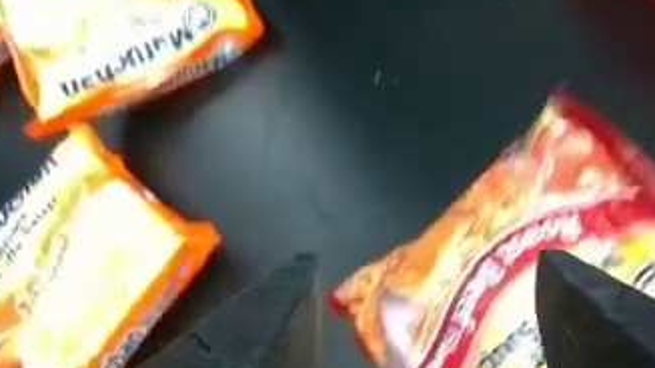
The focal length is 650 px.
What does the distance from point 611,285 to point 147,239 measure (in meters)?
0.260

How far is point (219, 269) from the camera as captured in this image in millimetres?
338

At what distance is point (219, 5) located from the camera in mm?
375

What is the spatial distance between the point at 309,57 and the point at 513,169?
14.9 centimetres

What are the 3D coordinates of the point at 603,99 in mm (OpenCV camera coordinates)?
(129, -40, 295)

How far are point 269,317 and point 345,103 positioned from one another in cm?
27.6

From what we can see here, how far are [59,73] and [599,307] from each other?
35.2 centimetres

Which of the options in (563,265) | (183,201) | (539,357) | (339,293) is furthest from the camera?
(183,201)

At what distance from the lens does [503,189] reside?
0.266m

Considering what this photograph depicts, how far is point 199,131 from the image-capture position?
380mm

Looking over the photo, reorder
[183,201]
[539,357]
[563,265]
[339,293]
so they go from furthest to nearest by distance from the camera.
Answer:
[183,201], [339,293], [539,357], [563,265]

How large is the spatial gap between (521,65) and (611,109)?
5.0 centimetres

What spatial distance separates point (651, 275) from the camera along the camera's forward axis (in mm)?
225

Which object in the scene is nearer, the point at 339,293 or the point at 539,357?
the point at 539,357

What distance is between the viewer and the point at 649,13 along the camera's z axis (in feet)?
0.992

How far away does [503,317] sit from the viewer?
24.0 cm

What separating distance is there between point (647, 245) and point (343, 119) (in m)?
0.168

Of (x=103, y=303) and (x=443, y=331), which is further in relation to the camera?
(x=103, y=303)

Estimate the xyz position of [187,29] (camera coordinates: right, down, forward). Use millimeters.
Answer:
(-77, -87, 373)

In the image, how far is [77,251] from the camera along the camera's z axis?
1.070ft

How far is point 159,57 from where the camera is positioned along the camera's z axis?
0.374m

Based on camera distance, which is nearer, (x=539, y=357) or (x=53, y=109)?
(x=539, y=357)

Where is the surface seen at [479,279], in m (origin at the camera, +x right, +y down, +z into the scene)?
(0.059, 0.037, 0.249)
